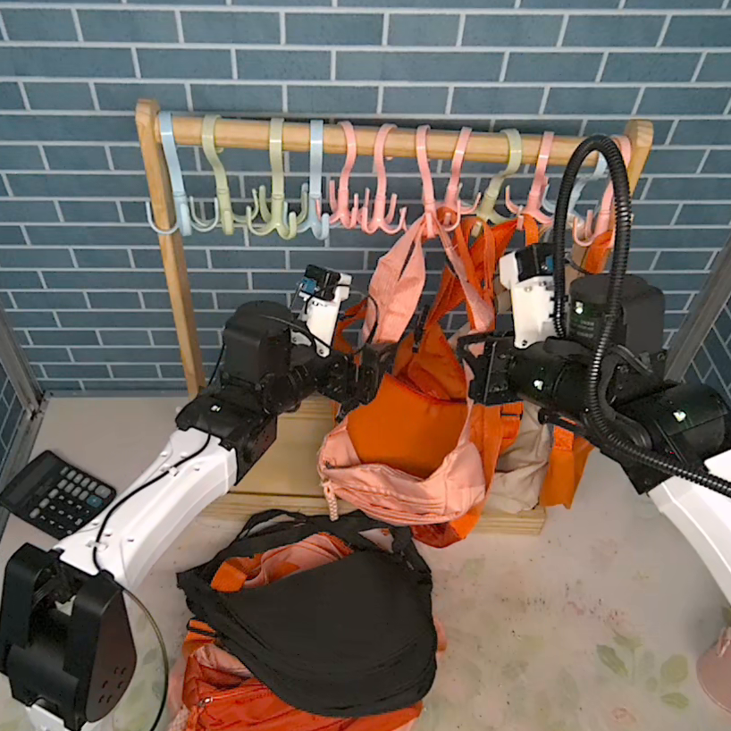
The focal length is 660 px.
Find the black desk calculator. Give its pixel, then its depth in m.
(49, 494), 1.057 m
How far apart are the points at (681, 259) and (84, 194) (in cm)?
93.1
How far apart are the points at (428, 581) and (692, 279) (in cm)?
66.1
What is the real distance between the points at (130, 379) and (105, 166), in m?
0.42
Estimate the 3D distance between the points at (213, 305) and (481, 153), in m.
0.55
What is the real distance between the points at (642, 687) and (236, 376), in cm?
69.7
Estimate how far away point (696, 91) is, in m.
0.86
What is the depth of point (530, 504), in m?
0.97
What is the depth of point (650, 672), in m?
0.91
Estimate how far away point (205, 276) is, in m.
1.07
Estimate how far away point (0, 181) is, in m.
0.95
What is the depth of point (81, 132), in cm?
89.3
